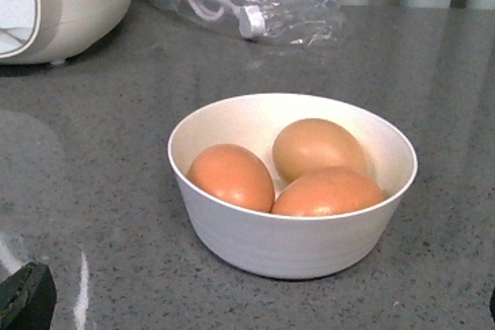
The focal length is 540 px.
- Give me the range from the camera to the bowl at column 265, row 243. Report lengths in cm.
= 22.9
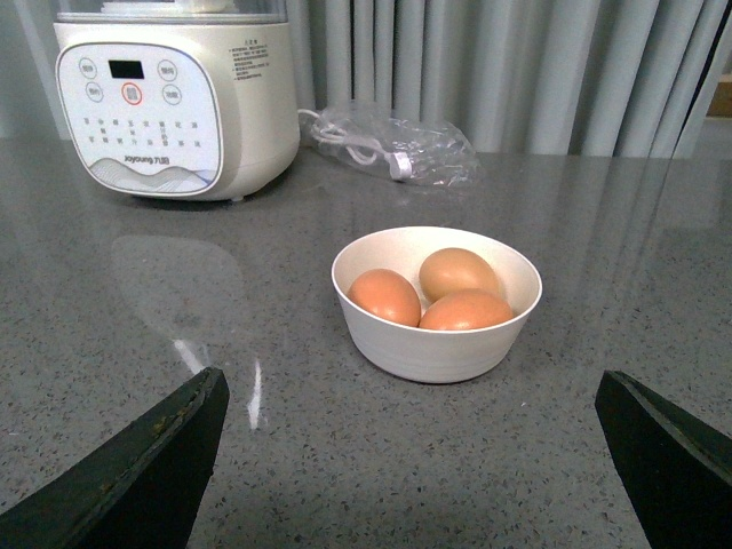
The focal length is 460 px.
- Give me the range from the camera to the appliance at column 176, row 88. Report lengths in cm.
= 38.7
